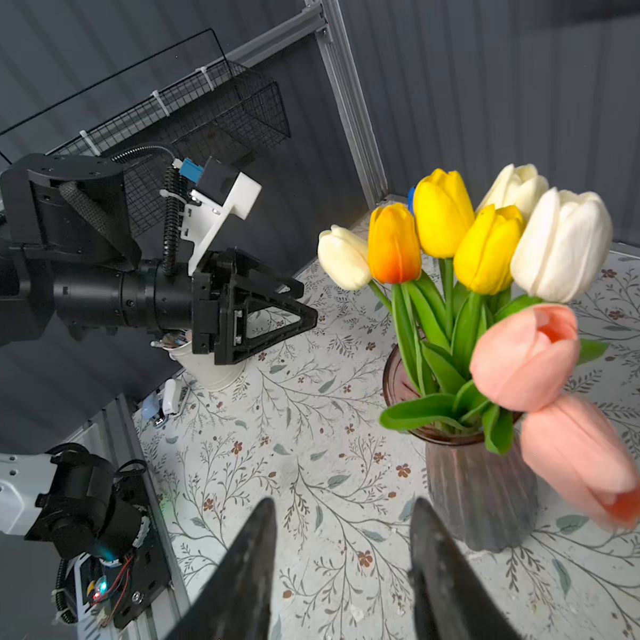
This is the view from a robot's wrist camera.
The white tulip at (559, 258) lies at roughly 151mm from the camera.
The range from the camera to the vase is 275mm.
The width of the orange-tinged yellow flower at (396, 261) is 29mm.
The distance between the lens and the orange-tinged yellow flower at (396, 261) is 210mm.
